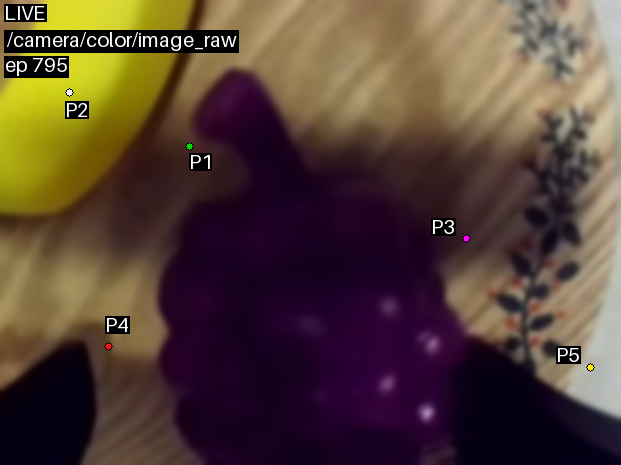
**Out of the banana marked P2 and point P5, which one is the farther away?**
Point P5

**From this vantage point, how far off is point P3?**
About 15.2 centimetres

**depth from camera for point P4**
About 16.2 centimetres

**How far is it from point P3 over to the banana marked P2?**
About 10.9 centimetres

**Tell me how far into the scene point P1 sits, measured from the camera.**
About 14.9 centimetres

